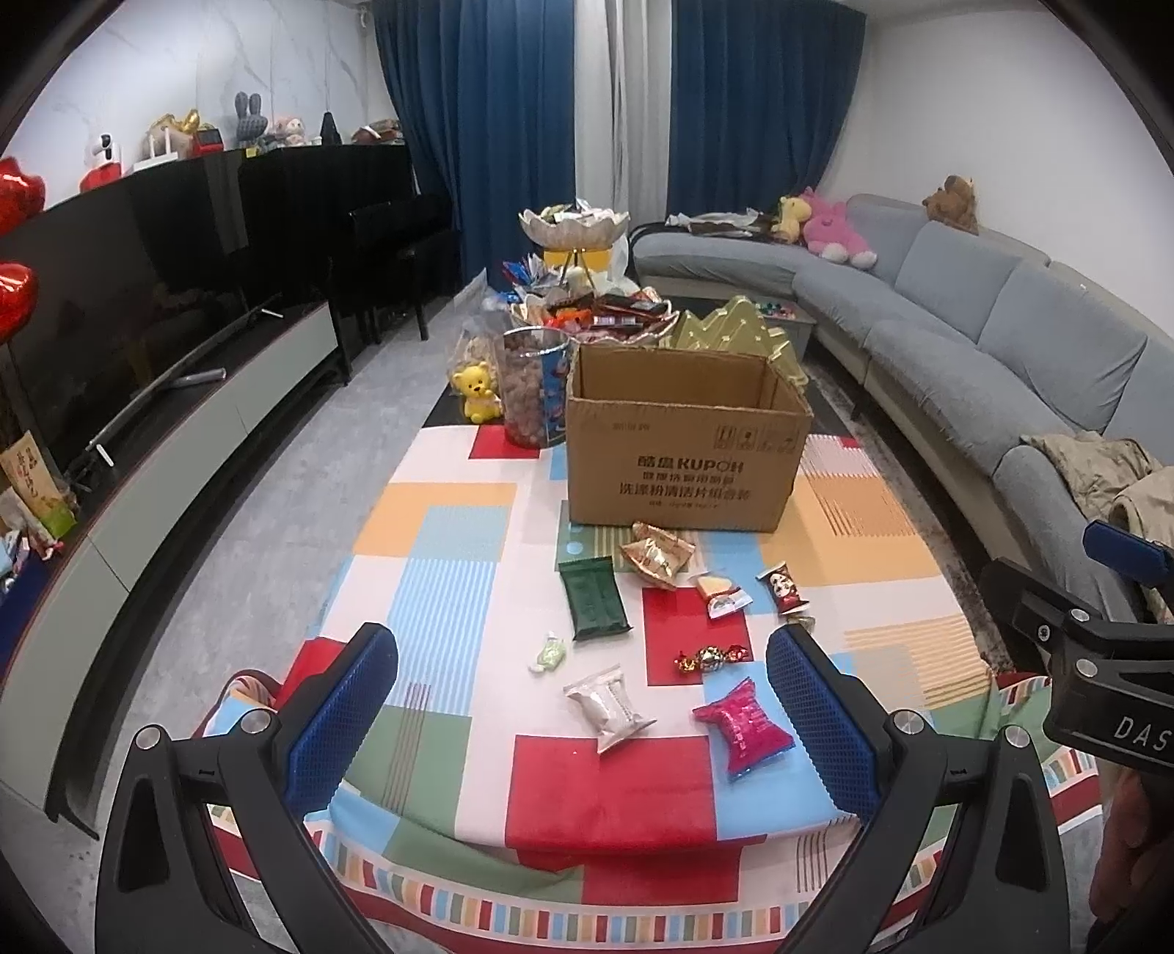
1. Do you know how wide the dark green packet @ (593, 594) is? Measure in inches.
Around 1.8 in, I'd say.
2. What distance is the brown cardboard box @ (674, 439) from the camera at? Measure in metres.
The depth is 0.405 m.
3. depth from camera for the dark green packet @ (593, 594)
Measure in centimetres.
Maybe 41.2 cm.
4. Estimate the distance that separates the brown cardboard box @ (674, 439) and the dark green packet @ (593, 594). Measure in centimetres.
About 16.2 cm.
